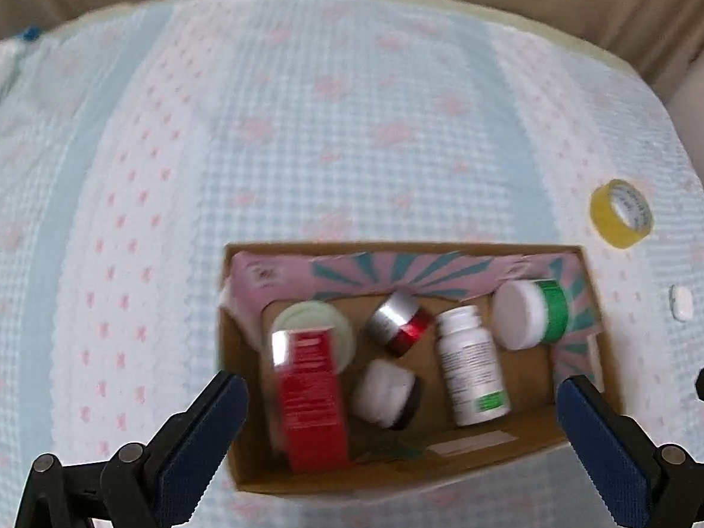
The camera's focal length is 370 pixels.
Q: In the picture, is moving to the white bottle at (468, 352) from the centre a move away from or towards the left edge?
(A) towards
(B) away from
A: (B) away from
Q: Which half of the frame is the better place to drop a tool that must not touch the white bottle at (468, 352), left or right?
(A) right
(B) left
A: (B) left
